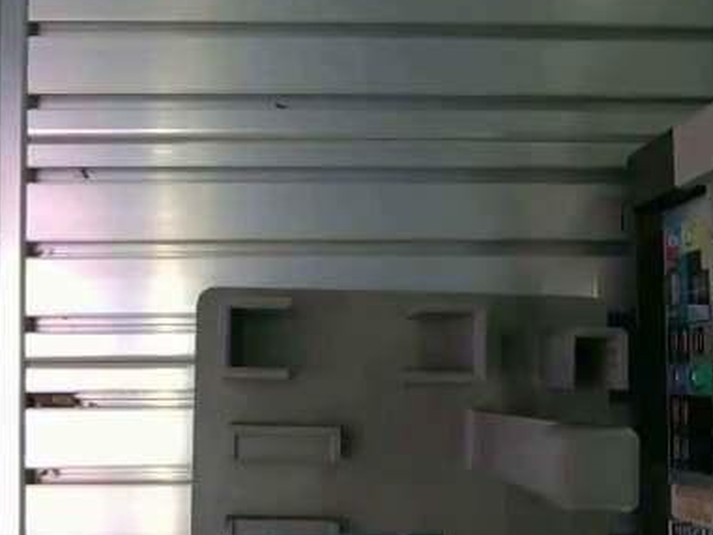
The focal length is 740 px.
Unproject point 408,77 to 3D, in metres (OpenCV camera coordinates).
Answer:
(0.027, -0.101, 0.414)

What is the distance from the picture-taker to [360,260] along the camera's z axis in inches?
15.61

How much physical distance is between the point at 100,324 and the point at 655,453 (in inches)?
11.67

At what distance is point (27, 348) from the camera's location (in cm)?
37.0

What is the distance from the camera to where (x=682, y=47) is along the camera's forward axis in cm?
43.4

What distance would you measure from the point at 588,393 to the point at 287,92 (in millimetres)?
226

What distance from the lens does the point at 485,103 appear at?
42.0cm

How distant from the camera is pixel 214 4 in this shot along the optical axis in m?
0.41

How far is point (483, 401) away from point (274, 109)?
19.0cm

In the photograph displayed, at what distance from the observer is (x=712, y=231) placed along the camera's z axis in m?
0.36

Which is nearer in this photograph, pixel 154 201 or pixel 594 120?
pixel 154 201

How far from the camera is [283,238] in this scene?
393 millimetres

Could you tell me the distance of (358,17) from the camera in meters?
0.41

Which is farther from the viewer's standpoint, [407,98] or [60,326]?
[407,98]

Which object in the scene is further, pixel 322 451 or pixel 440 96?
pixel 440 96

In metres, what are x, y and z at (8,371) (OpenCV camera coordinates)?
(-0.181, 0.053, 0.366)

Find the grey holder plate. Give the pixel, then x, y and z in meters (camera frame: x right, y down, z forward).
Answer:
(384, 429), at (0.014, 0.084, 0.379)

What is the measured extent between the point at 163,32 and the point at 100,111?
54mm
